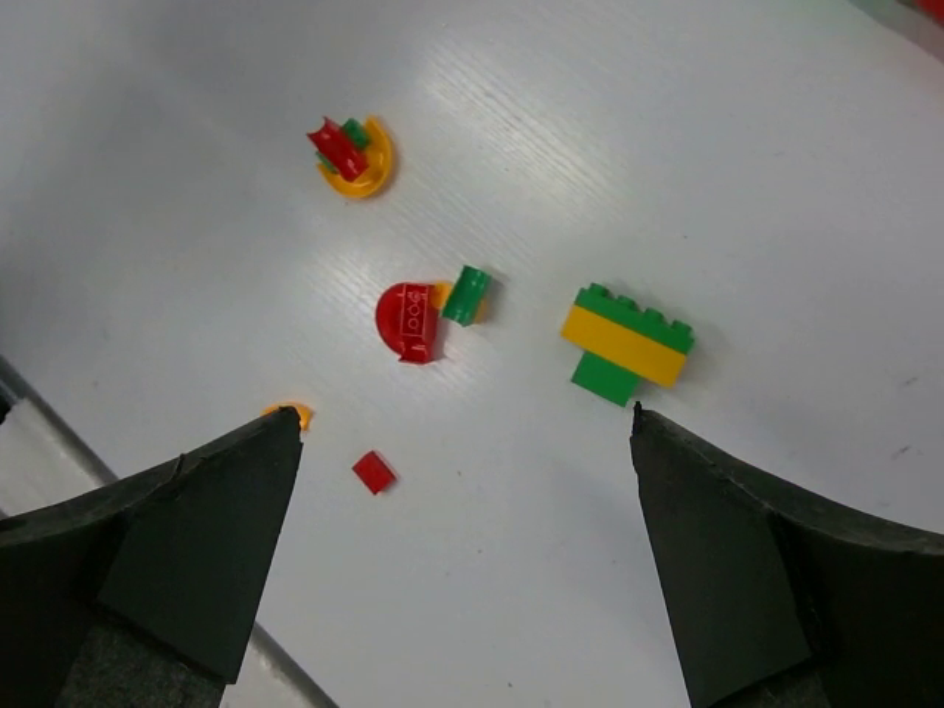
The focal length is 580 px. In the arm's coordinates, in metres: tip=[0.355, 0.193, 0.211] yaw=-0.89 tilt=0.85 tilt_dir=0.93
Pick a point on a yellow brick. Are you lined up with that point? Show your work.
Yellow brick: pixel (598, 335)
Spot straight below the gripper: (571, 361)
Offset right in the picture ≈ 0.018 m
Offset up in the picture ≈ 0.016 m
Picture right, in the arm's axes = (cos(yaw), sin(yaw)) = (cos(-0.89), sin(-0.89)) = (0.629, -0.777)
Picture up, in the arm's axes = (-sin(yaw), cos(yaw)) = (0.777, 0.629)
Move = offset right × picture right + offset up × picture up = 0.018 × (0.629, -0.777) + 0.016 × (0.777, 0.629) = (0.024, -0.004) m
Target = tip + move = (0.355, 0.193) + (0.024, -0.004) = (0.379, 0.189) m
Length of the move = √(0.024² + (-0.004)²) = 0.024 m
Lined up (within 0.02 m)? 0.024 ≥ 0.02, so no
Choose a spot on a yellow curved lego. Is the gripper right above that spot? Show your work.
Yellow curved lego: pixel (378, 154)
Spot straight below the gripper: (571, 361)
Offset right in the picture ≈ -0.117 m
Offset up in the picture ≈ 0.126 m
Picture right, in the arm's axes = (cos(yaw), sin(yaw)) = (cos(-0.89), sin(-0.89)) = (0.629, -0.777)
Picture up, in the arm's axes = (-sin(yaw), cos(yaw)) = (0.777, 0.629)
Move = offset right × picture right + offset up × picture up = -0.117 × (0.629, -0.777) + 0.126 × (0.777, 0.629) = (0.024, 0.170) m
Target = tip + move = (0.355, 0.193) + (0.024, 0.170) = (0.379, 0.363) m
Length of the move = √(0.024² + 0.170²) = 0.172 m
Lined up (within 0.02 m)? 0.172 ≥ 0.02, so no
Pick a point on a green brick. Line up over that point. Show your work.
Green brick: pixel (595, 298)
Spot straight below the gripper: (571, 361)
Offset right in the picture ≈ 0.016 m
Offset up in the picture ≈ 0.036 m
Picture right, in the arm's axes = (cos(yaw), sin(yaw)) = (cos(-0.89), sin(-0.89)) = (0.629, -0.777)
Picture up, in the arm's axes = (-sin(yaw), cos(yaw)) = (0.777, 0.629)
Move = offset right × picture right + offset up × picture up = 0.016 × (0.629, -0.777) + 0.036 × (0.777, 0.629) = (0.038, 0.010) m
Target = tip + move = (0.355, 0.193) + (0.038, 0.010) = (0.393, 0.203) m
Length of the move = √(0.038² + 0.010²) = 0.039 m
Lined up to begin with (within 0.02 m)? 0.039 ≥ 0.02, so no
